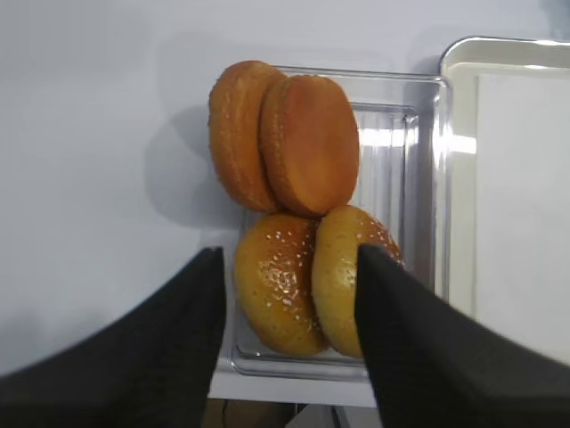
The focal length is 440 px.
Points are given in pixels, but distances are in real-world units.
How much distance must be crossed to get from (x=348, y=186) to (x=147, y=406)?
0.253 m

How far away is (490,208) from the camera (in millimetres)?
330

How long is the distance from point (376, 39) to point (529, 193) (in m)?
0.165

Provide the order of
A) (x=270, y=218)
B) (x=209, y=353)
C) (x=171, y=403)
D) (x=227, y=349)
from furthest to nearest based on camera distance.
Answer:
1. (x=227, y=349)
2. (x=270, y=218)
3. (x=209, y=353)
4. (x=171, y=403)

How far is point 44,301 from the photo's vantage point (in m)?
0.324

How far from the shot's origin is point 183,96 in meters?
0.338

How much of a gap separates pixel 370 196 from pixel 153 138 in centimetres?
17.2

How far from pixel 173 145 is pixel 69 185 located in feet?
0.271

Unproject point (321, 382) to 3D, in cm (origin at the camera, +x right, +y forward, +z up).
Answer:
(2.7, 32.1, -13.8)

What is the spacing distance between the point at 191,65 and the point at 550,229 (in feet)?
0.983

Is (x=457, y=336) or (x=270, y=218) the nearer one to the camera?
(x=457, y=336)

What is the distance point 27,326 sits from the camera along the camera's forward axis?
32.3 centimetres

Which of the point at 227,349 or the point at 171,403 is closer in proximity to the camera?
the point at 171,403

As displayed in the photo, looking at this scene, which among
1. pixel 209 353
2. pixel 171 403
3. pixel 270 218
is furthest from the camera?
pixel 270 218

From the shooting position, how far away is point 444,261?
28.9 centimetres

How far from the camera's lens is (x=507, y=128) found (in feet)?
1.099

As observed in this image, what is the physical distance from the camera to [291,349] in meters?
0.262

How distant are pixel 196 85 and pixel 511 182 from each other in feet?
0.825

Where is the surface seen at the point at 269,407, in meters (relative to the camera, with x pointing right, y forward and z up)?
(-0.012, 0.334, -0.162)

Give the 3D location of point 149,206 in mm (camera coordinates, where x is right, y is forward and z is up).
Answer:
(-103, 331, -10)

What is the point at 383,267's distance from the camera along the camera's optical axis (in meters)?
0.102

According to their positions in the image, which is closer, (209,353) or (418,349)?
(418,349)

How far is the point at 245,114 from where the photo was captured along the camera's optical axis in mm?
253
